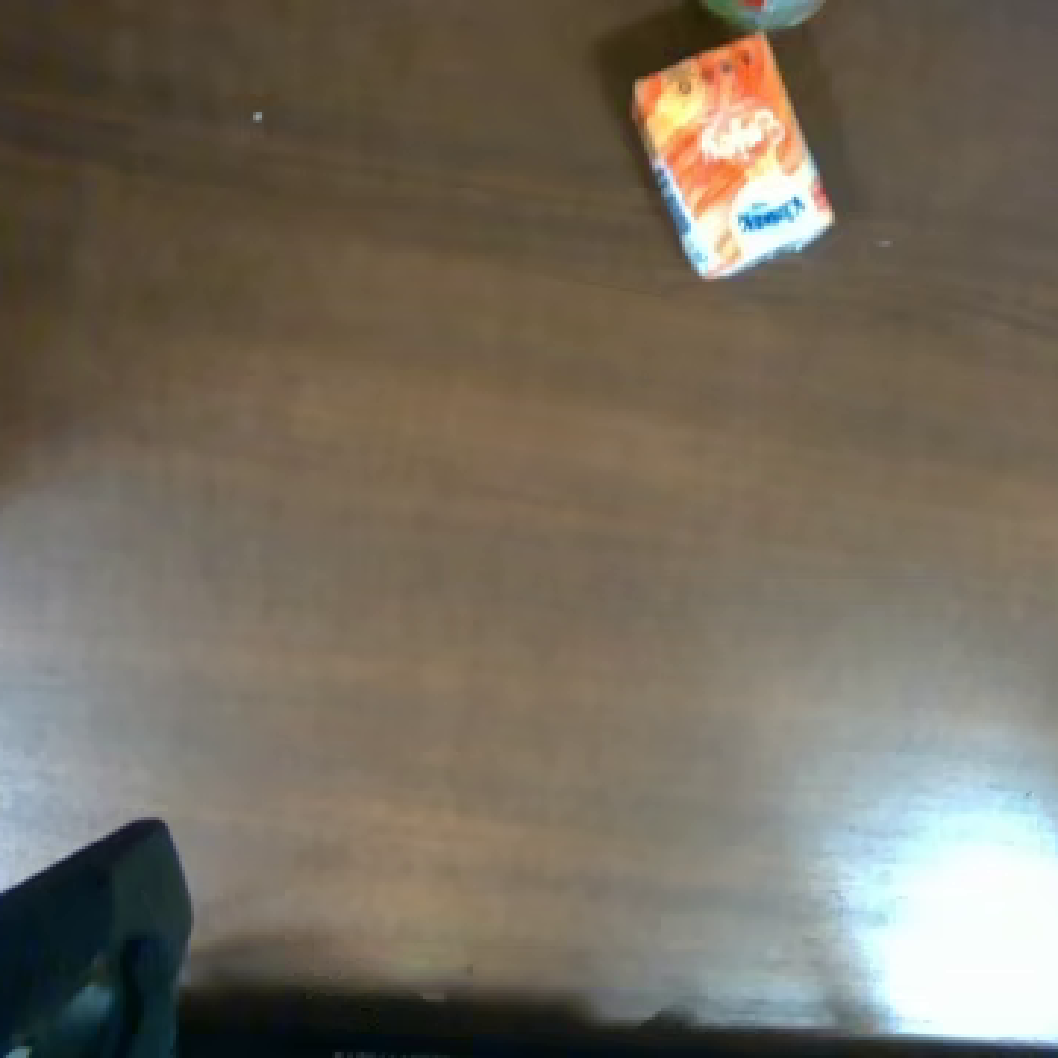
Quick one: is the orange packet near (736, 171) under 80 mm wide?

Yes

What's the range from the camera to the orange packet near (736, 171)? Reply in plain English.

About 352 mm from the camera.

